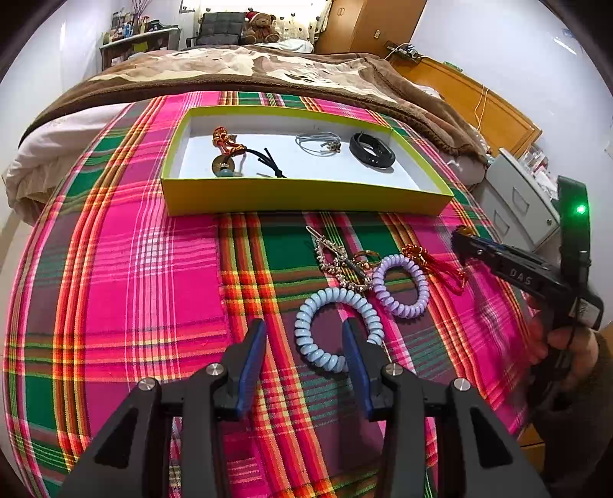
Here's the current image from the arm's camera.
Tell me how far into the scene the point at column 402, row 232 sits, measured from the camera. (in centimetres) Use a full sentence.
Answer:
Looking through the camera, the point at column 402, row 232 is about 20.4 cm away.
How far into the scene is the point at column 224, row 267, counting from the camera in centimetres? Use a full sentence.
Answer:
The distance between the lens and the point at column 224, row 267 is 14.3 cm.
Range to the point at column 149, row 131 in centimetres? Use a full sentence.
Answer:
The distance between the lens and the point at column 149, row 131 is 21.5 cm.
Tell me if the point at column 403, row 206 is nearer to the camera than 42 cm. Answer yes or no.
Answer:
Yes
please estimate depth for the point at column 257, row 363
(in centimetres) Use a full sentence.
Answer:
The camera's distance to the point at column 257, row 363 comes out to 9.4 cm.
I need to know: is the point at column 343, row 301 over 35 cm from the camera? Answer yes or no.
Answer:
No
